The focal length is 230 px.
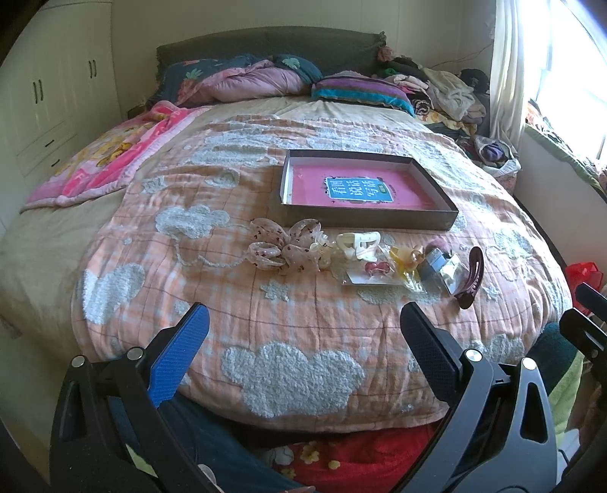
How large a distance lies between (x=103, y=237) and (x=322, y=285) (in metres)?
0.405

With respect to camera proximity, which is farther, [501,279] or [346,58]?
[346,58]

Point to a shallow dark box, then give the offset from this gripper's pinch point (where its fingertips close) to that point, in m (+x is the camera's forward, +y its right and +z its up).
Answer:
(364, 219), offset (0.212, 0.093, 0.068)

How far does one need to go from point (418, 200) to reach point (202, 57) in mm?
2267

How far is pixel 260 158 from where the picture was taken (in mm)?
533

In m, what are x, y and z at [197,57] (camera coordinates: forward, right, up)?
(1.498, -0.976, 1.712)

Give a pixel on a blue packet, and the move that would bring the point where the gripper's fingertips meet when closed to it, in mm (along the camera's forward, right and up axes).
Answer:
[434, 264], offset (142, 174, 5)

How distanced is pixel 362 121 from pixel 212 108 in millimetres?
828

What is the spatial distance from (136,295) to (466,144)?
1.975m

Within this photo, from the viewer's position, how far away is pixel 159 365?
61 mm

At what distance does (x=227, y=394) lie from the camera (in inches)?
8.14

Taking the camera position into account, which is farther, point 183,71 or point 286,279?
point 183,71

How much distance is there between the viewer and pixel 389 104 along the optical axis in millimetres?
1128

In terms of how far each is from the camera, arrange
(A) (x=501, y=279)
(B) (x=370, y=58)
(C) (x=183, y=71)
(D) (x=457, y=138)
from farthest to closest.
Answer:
(B) (x=370, y=58), (D) (x=457, y=138), (C) (x=183, y=71), (A) (x=501, y=279)

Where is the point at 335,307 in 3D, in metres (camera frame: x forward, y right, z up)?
(0.263, 0.038, -0.077)

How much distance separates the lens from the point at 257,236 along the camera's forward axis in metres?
0.311

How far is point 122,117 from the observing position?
1.870 meters

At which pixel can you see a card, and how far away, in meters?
(374,269), 0.287 meters

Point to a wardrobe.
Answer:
[49,95]

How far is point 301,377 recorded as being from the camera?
217mm

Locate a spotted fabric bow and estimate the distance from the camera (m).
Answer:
[281, 247], 0.302 m

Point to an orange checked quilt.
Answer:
(266, 303)

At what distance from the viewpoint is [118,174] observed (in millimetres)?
493
